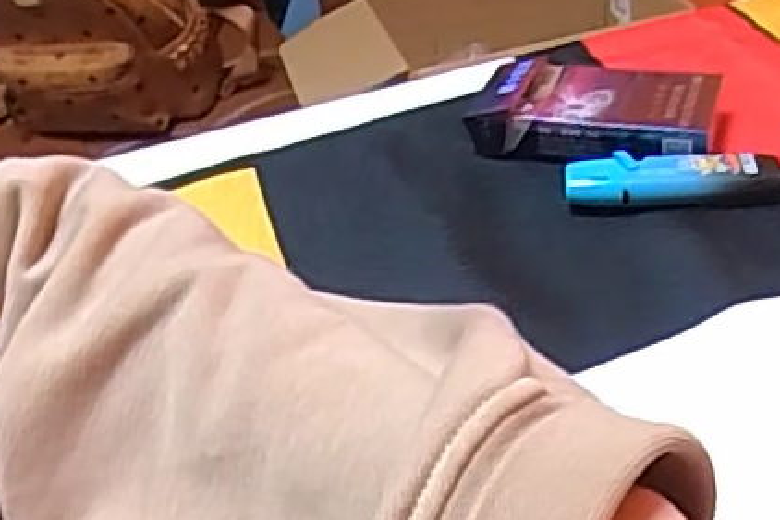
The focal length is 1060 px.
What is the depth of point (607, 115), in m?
0.441
